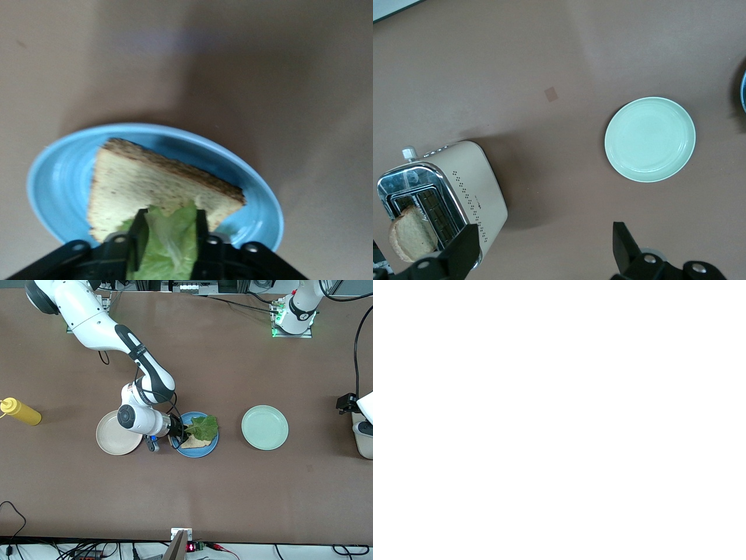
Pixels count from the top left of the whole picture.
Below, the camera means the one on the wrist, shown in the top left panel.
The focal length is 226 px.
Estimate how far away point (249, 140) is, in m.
0.150
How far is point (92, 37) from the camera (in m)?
0.124
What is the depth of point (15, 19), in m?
0.124
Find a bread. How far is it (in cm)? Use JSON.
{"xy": [145, 186], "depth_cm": 15.4}
